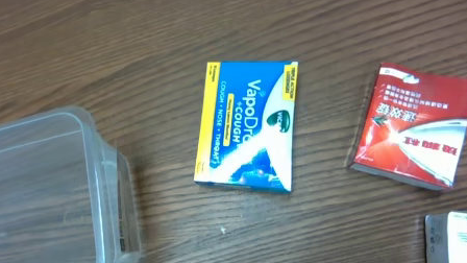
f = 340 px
The physical width of the flat blue-and-yellow packet comes out to 3.1 inches.
Measured end to end, the flat blue-and-yellow packet is approximately 4.3 inches.
